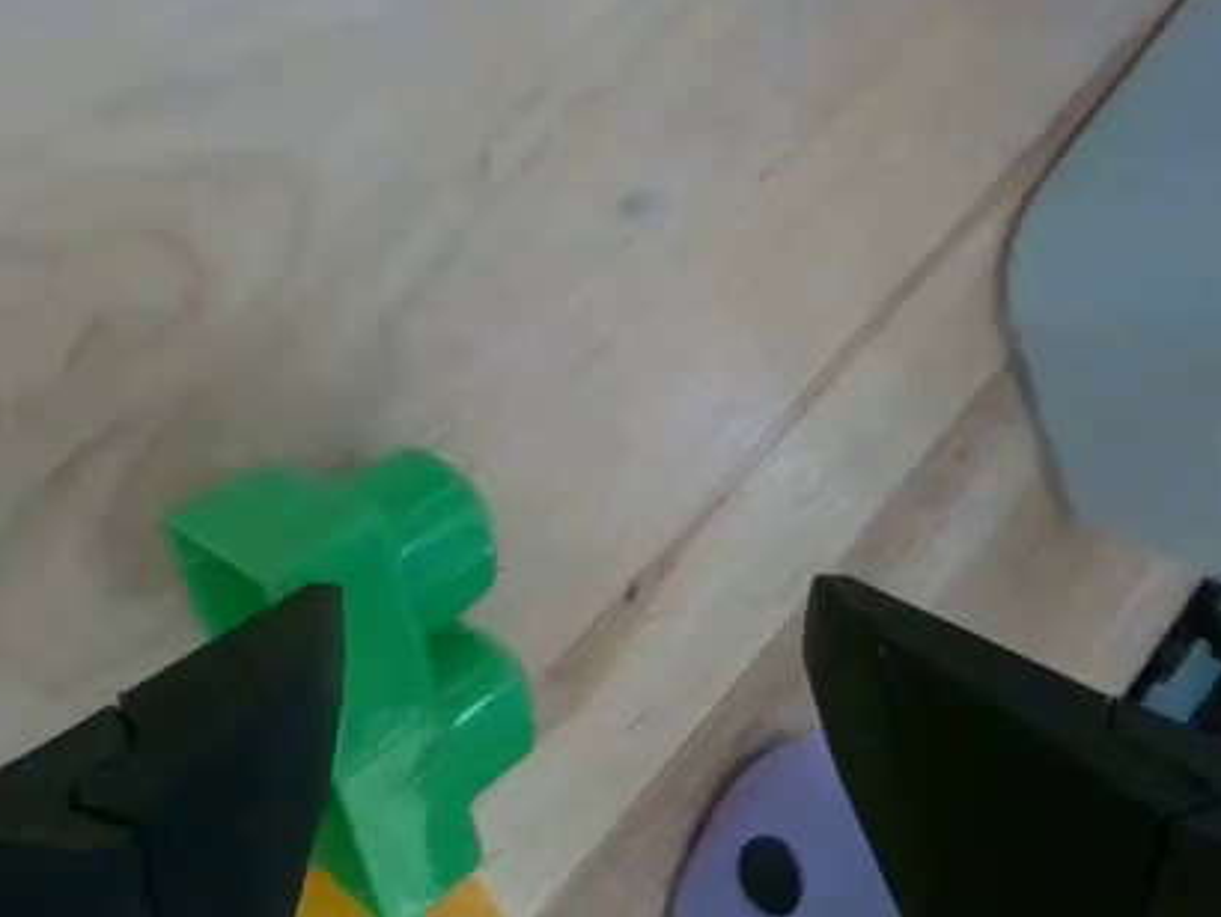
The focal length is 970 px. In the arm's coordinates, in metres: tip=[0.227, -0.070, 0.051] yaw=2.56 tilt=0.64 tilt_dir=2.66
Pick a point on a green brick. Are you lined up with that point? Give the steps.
Green brick: at (370, 656)
Going straight down, the gripper lands at: (444, 541)
Error right in the image ≈ -0.013 m
Error up in the image ≈ -0.011 m
Image right, in the arm's axes = (cos(yaw), sin(yaw)) = (cos(2.56), sin(2.56)) = (-0.836, 0.549)
Image up, in the arm's axes = (-sin(yaw), cos(yaw)) = (-0.549, -0.836)
Move = error right × image right + error up × image up = -0.013 × (-0.836, 0.549) + (-0.011) × (-0.549, -0.836) = (0.017, 0.002) m
Goal = tip + move = (0.227, -0.070) + (0.017, 0.002) = (0.244, -0.068) m
Distance to move = √(0.017² + 0.002²) = 0.017 m
Lined up (within 0.02 m)? 0.017 < 0.02, so yes
